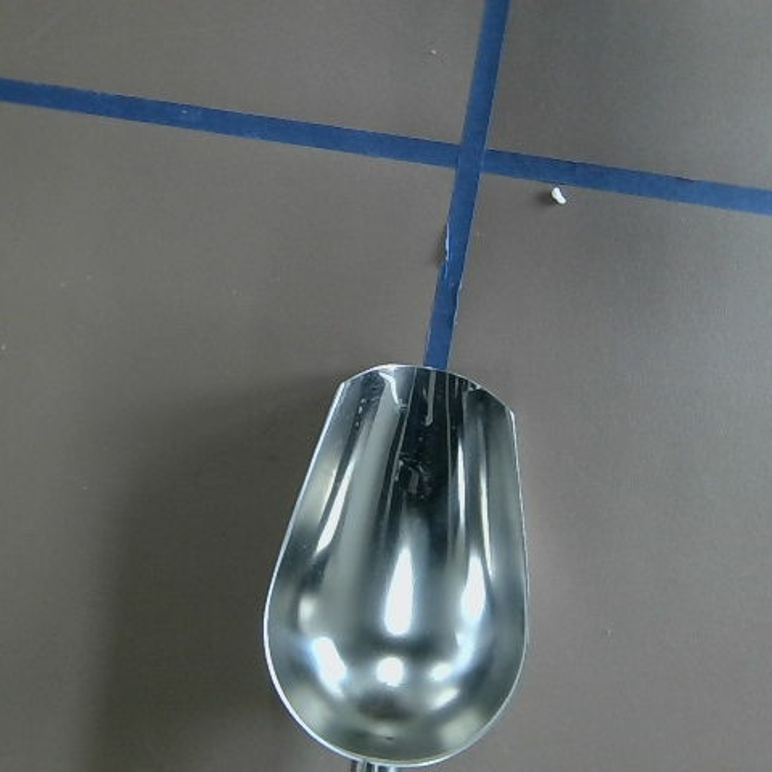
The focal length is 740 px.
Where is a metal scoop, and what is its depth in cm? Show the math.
Position in the image: (398, 607)
Endpoints: (277, 567), (525, 567)
Apparent size = 525 - 277 = 248 px
True size: about 9.7 cm
Depth = focal length * true size / apparent size = 740 * 9.7 / 248 = 28.9 cm
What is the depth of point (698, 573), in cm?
30.8
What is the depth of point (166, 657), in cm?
31.9
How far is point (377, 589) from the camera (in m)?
0.285
